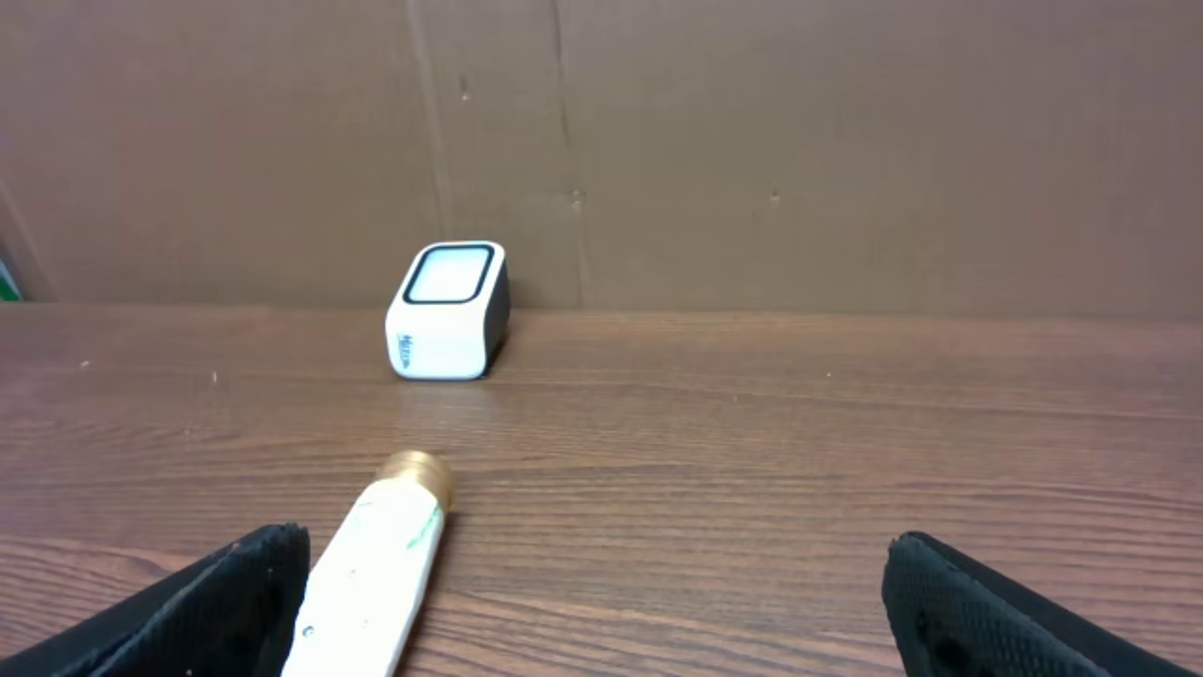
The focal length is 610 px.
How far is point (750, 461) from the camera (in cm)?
40.9
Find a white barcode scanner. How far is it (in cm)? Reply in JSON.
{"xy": [448, 311], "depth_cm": 52.3}
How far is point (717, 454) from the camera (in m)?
0.42
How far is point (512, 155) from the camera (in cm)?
61.6
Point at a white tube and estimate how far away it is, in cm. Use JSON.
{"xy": [365, 585], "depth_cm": 29.0}
